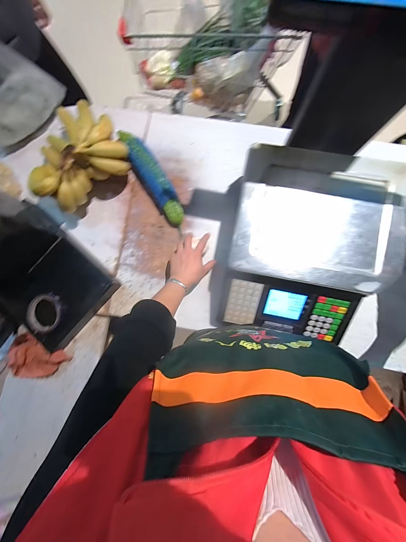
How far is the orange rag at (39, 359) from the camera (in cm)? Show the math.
Endpoints: (10, 348), (56, 371)
Actual span ≈ 14.3 cm
Span in pixels = sqrt((56 - 10)^2 + (371 - 348)^2) = 51 px
Focal length ≈ 230 px
Depth = focal length * actual span / span in pixels = 230 * 14.3 / 51 = 64.5 cm
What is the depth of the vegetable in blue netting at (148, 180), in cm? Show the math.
Endpoints: (117, 131), (180, 231)
Actual span ≈ 33.9 cm
Span in pixels = sqrt((180 - 117)^2 + (231 - 131)^2) = 118 px
Depth = focal length * actual span / span in pixels = 230 * 33.9 / 118 = 66.1 cm
